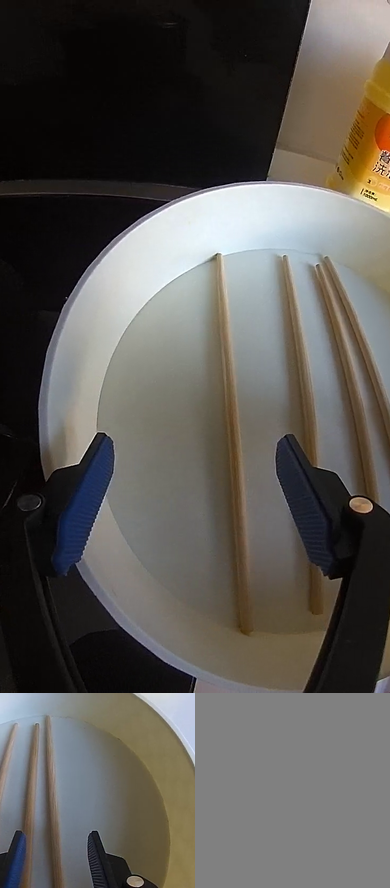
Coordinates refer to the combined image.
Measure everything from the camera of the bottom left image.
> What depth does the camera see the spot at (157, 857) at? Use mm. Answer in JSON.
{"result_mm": 157}
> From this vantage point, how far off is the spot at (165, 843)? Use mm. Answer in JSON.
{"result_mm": 160}
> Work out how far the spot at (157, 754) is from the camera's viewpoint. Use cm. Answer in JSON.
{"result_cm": 16.3}
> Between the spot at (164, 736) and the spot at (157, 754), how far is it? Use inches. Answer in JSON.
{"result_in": 0.8}
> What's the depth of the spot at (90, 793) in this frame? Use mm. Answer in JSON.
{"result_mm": 182}
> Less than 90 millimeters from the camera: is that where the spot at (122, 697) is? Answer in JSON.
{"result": false}
